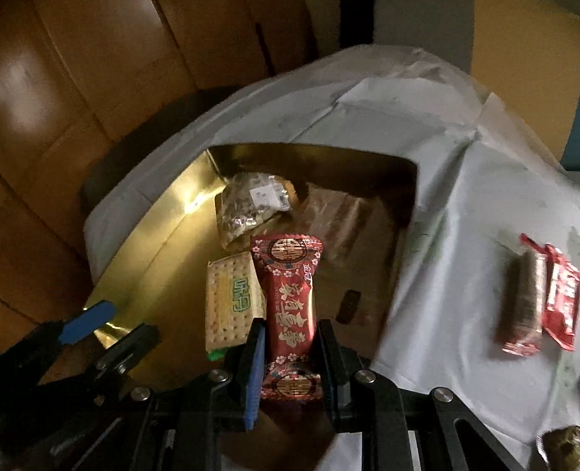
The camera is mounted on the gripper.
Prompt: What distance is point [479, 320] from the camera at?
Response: 167 mm.

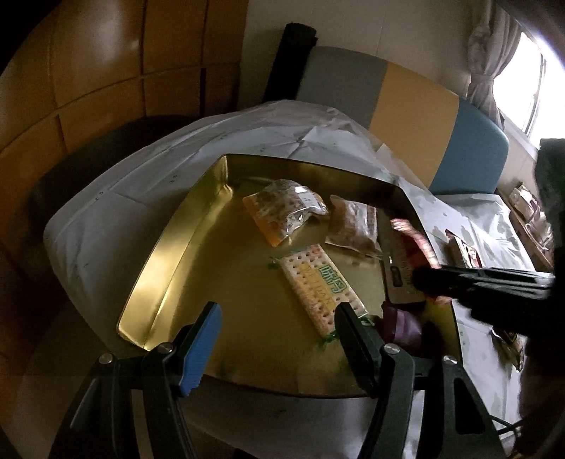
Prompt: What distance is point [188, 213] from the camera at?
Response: 222 mm.

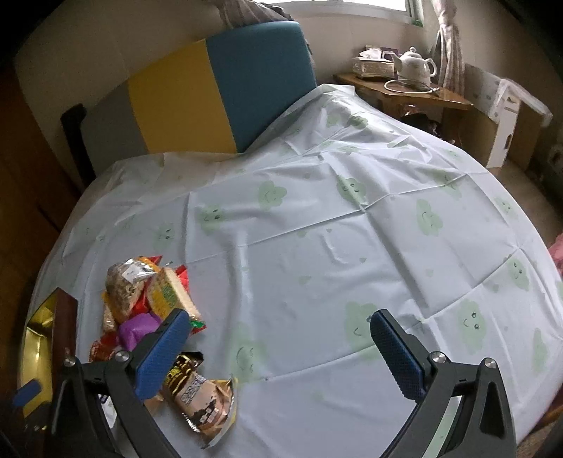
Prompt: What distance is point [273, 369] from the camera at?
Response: 185 mm.

